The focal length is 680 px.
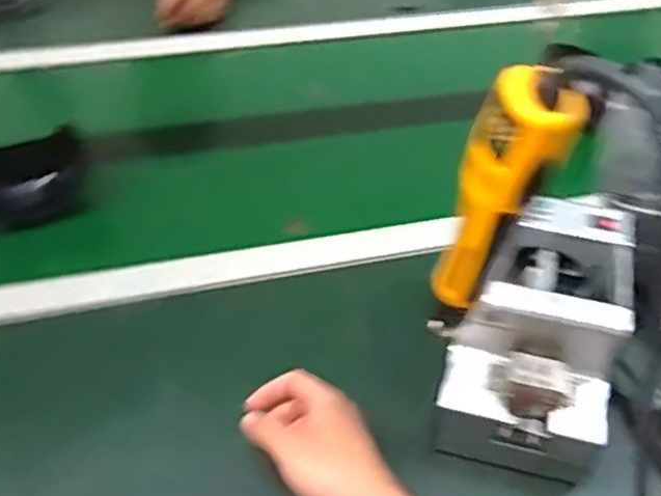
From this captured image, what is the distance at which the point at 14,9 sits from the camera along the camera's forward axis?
109.5 cm

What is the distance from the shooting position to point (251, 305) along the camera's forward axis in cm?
62.6

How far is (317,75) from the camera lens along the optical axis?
1023 mm

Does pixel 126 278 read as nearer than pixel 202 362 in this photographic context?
No

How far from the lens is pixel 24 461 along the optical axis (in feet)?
1.876

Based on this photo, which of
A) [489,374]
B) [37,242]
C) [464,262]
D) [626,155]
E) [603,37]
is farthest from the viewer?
[603,37]

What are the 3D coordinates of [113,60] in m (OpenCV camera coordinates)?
(-0.308, -0.270, 0.988)

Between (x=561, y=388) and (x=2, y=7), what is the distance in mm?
1029

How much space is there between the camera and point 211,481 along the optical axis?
0.563 meters

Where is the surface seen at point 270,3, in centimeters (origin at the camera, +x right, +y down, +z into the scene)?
(-10.6, -43.7, 119.9)

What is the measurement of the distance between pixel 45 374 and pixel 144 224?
263 millimetres

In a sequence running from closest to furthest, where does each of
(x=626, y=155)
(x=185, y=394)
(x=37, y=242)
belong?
(x=185, y=394)
(x=626, y=155)
(x=37, y=242)

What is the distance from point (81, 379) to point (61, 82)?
0.534 metres

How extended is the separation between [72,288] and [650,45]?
3.232ft

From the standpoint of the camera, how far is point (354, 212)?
864 millimetres

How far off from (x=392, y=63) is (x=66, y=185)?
49.5 cm

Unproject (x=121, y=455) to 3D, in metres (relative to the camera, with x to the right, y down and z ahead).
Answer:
(-0.167, 0.166, 0.578)

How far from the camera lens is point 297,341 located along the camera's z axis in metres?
0.615

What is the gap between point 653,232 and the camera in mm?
609

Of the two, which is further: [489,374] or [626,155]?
[626,155]

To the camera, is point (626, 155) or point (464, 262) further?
point (626, 155)

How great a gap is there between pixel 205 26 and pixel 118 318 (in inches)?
22.48

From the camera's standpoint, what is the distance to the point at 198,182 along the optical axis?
850 millimetres
